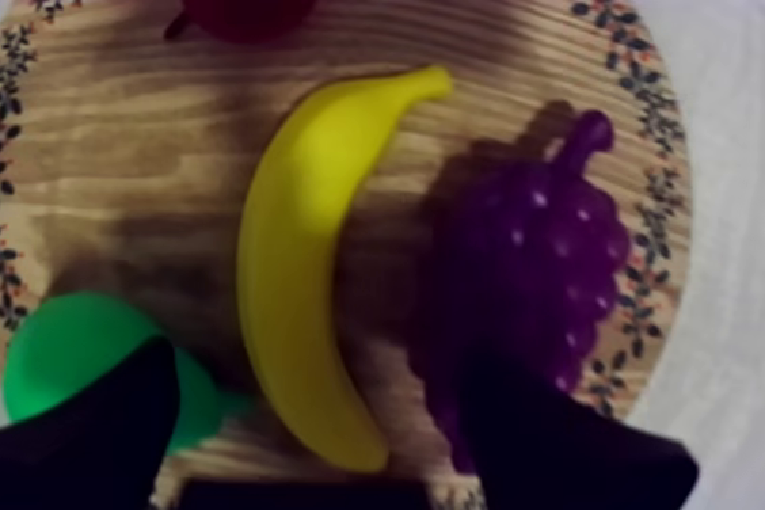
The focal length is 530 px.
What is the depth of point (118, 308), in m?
0.166
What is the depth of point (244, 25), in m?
0.170
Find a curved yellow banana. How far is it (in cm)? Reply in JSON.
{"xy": [296, 271], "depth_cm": 15.8}
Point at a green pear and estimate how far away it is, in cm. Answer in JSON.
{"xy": [72, 361], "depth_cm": 14.9}
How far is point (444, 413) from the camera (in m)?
0.172
